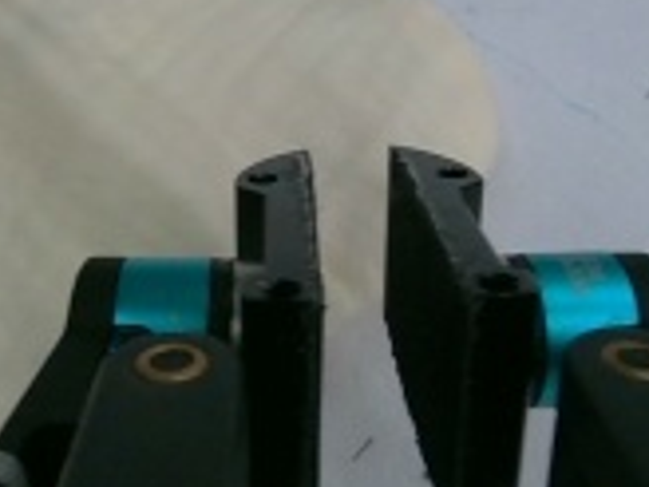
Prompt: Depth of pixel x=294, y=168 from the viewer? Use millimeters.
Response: 107 millimeters

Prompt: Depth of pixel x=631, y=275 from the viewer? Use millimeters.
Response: 86 millimeters

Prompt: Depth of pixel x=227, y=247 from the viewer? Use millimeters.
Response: 147 millimeters

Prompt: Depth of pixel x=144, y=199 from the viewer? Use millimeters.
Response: 151 millimeters

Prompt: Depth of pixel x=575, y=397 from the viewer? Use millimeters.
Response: 71 millimeters

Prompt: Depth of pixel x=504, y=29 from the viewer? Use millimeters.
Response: 169 millimeters

